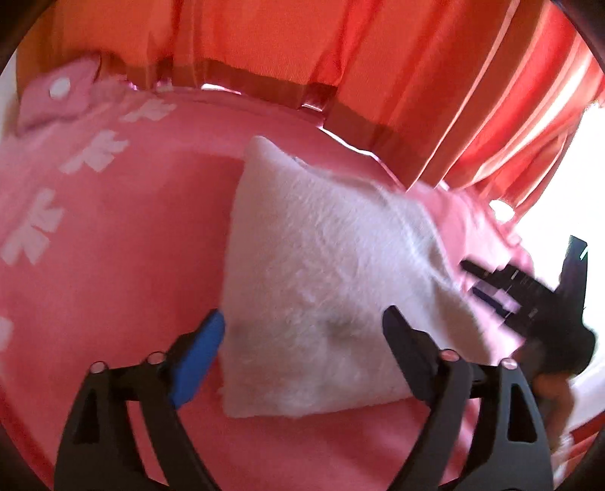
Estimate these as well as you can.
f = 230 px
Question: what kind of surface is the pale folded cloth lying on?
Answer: a pink fabric surface

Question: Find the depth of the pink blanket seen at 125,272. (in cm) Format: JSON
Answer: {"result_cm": 16.3}

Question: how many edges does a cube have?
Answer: twelve edges

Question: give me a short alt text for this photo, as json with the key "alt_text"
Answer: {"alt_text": "a pale folded cloth lying on a pink fabric surface, with black gripper parts in the foreground"}

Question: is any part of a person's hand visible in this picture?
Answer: yes, part of a hand shows at the right side.

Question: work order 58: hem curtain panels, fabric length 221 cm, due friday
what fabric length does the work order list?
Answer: the work order lists a fabric length of 221 cm.

